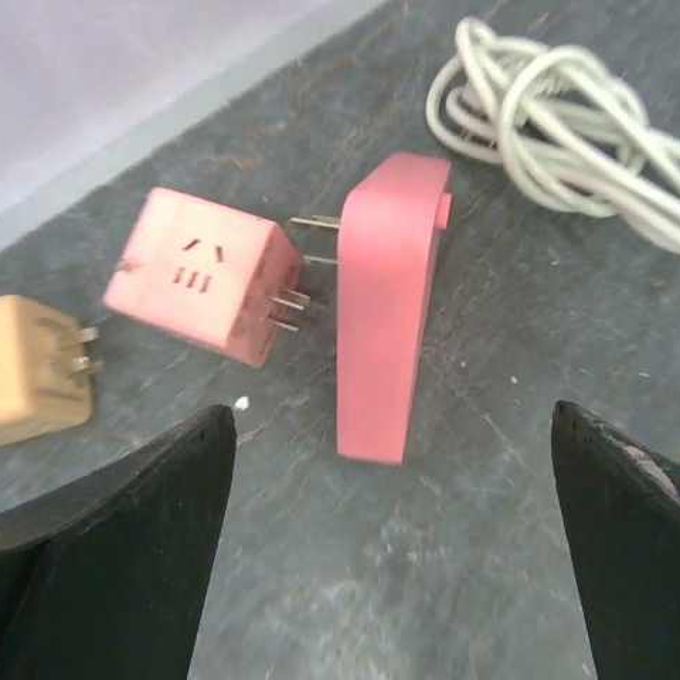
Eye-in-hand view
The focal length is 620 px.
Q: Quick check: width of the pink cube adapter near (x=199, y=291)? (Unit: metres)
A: 0.07 m
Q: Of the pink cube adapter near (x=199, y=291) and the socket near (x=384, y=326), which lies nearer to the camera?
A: The socket
